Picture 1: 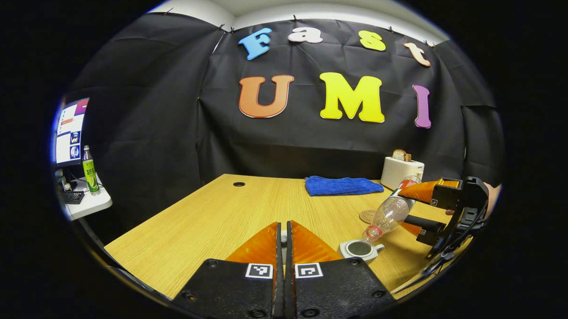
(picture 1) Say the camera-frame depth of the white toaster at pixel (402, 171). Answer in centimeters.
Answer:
About 45.4 centimetres
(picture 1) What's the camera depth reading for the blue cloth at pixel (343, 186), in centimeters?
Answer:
About 51.1 centimetres
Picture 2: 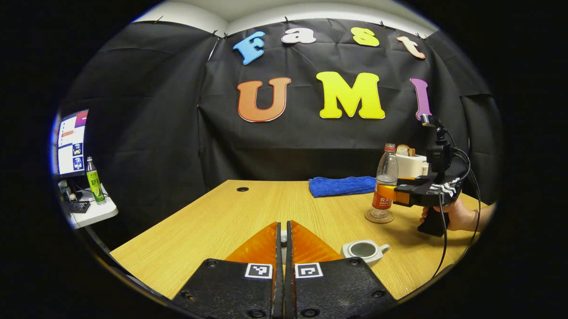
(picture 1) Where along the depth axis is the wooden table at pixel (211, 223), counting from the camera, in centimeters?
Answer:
About 26.7 centimetres
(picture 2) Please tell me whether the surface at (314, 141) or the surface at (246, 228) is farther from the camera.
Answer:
The surface at (314, 141)
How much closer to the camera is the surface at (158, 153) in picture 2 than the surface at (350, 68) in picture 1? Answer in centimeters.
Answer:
9.2 centimetres
